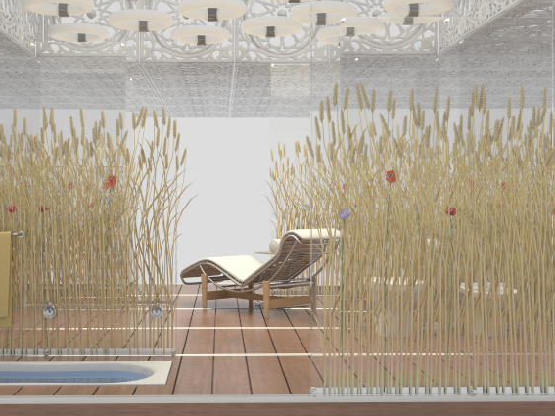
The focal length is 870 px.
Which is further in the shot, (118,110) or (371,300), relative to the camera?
(118,110)

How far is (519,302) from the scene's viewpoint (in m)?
4.85

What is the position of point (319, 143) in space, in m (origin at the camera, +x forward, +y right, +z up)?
(4.76, 0.23, 0.35)

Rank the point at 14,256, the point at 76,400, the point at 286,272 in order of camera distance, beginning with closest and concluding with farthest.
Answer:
the point at 76,400
the point at 14,256
the point at 286,272

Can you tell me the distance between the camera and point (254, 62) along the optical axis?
11.0 meters

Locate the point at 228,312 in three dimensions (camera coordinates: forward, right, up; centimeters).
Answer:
(826, -47, -100)

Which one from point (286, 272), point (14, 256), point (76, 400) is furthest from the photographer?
point (286, 272)

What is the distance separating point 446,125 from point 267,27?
5708 mm

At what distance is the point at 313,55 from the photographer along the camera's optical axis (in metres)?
4.76

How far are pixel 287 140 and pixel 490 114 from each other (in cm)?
506

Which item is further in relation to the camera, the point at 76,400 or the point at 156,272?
the point at 156,272

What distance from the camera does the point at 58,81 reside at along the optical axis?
5894mm

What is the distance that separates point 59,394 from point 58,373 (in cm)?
82

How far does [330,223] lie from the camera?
477cm

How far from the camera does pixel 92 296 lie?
5929 mm

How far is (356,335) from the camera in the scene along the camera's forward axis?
4.79 m

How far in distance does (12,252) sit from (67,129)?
3.02ft

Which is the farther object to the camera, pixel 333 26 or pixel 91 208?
pixel 91 208

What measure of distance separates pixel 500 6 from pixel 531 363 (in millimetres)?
1971

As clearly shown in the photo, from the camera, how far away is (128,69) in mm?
5927

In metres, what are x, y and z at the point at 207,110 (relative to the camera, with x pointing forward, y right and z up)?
(16.79, -1.37, 1.90)

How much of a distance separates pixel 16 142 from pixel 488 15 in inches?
126

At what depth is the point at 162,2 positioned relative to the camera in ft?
19.5
